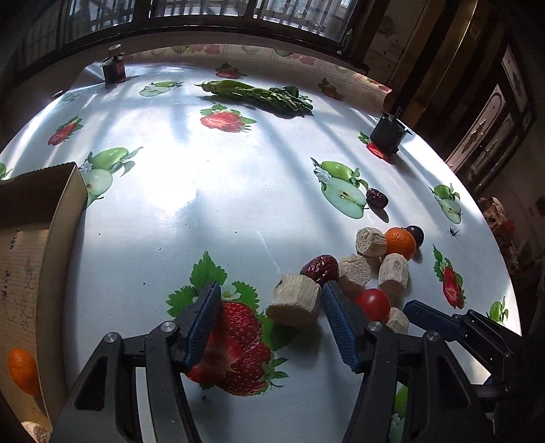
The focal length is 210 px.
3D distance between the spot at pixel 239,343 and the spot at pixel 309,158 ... 21 centimetres
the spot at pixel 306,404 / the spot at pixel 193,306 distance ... 9 centimetres
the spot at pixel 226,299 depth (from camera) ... 12 centimetres
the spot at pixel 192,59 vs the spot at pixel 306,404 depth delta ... 27 centimetres
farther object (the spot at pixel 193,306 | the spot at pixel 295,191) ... the spot at pixel 295,191
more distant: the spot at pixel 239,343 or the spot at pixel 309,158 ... the spot at pixel 309,158
